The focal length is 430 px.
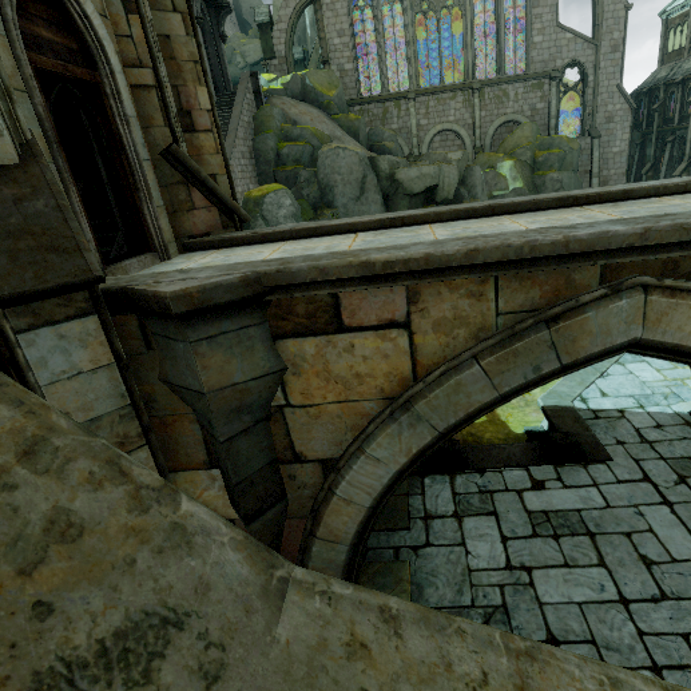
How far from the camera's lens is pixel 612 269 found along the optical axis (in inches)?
166

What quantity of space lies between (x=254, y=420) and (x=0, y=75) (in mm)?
4257

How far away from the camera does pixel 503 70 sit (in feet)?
102

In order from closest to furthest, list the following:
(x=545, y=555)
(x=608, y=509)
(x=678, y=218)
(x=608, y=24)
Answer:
(x=678, y=218)
(x=545, y=555)
(x=608, y=509)
(x=608, y=24)

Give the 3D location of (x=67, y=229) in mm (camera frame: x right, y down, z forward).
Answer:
(-2691, -1140, 4380)

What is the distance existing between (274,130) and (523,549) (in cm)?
2614

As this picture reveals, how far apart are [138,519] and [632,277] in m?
4.81

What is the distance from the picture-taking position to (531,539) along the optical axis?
6.79 meters

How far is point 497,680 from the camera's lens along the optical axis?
3.37ft

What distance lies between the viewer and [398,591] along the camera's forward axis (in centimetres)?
625

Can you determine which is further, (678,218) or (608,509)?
(608,509)

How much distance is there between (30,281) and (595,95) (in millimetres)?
39056

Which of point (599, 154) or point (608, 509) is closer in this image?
point (608, 509)

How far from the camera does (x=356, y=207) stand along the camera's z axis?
70.6 feet

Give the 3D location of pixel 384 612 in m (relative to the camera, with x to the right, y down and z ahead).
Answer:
(0.10, 0.68, 1.09)

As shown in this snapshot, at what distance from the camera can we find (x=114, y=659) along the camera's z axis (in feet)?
2.49

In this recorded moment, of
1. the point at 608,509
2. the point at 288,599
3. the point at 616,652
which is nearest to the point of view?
the point at 288,599

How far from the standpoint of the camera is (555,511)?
7.22m

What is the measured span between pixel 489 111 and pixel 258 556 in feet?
124

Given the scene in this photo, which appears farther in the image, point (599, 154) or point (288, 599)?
point (599, 154)

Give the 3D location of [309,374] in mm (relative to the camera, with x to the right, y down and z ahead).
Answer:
(-407, 345, 5123)

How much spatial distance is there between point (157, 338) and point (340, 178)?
59.3 feet

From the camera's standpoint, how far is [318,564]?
616 centimetres
